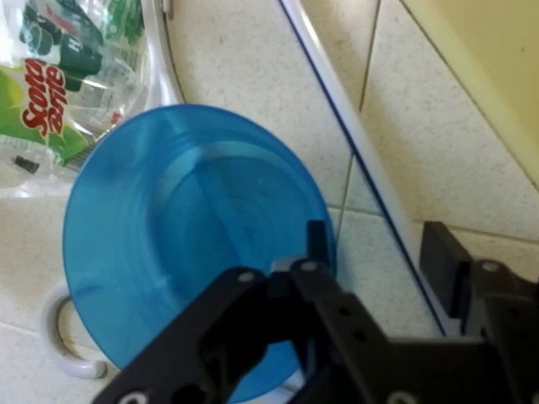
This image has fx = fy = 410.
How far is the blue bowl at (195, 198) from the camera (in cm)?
19.5
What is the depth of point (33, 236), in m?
0.243
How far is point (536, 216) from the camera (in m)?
0.183
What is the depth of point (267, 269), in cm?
20.4
